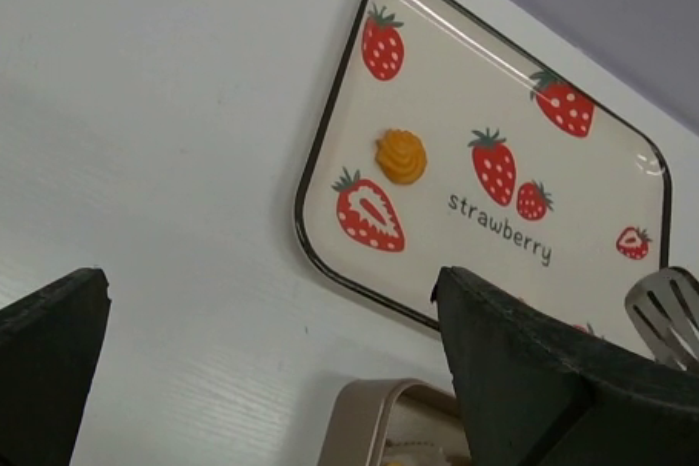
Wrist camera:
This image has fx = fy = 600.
fingertips to the tray at (541, 193) along approach axis: 24.4 centimetres
left or right the tray at (541, 193): right
